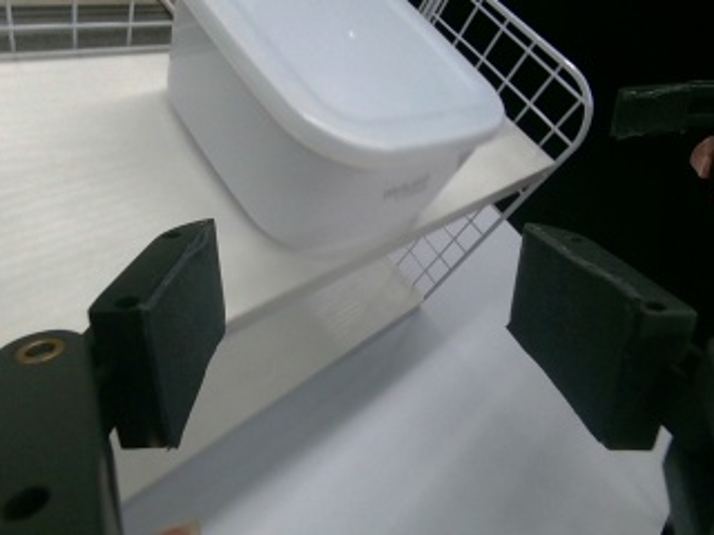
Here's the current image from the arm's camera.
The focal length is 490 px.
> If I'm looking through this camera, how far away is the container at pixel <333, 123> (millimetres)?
151 millimetres
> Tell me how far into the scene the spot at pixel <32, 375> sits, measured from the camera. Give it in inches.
2.5 inches
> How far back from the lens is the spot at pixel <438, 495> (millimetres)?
388 millimetres
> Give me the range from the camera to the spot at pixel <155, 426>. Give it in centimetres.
7.6 centimetres
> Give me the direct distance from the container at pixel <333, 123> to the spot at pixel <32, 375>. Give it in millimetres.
112 millimetres
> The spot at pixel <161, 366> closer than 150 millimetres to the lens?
yes
